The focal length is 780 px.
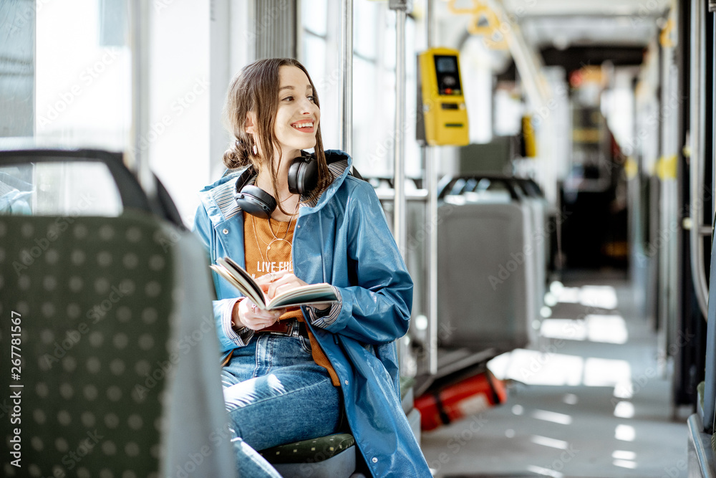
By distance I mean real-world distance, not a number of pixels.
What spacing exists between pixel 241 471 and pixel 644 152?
7526 mm

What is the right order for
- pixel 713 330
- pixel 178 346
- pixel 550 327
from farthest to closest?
1. pixel 550 327
2. pixel 713 330
3. pixel 178 346

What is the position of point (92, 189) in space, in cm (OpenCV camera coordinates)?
(-86, -16, 253)

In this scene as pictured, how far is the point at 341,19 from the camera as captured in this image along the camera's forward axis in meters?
2.29

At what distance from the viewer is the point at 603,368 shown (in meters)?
5.15

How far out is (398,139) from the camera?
106 inches

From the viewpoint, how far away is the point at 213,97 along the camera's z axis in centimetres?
309

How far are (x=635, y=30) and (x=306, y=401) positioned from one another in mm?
10907

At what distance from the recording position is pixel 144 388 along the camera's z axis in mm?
1024

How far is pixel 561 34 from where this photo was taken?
11.5 m

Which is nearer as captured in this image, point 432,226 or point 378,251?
point 378,251

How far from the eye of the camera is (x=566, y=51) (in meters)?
11.8

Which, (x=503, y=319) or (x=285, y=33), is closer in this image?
(x=285, y=33)

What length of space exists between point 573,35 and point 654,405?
8576mm

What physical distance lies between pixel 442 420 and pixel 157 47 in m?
2.08

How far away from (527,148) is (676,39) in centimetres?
189

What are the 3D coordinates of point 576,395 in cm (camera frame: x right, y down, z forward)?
(127, 90, 449)

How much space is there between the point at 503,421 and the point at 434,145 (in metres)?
1.60

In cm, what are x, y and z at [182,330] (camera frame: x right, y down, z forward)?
(-23, 12, 102)

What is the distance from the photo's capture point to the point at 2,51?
214cm

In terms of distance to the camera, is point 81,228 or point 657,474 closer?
point 81,228

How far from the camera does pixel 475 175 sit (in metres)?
4.27

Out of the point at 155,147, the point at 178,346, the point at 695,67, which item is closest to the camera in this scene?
the point at 178,346
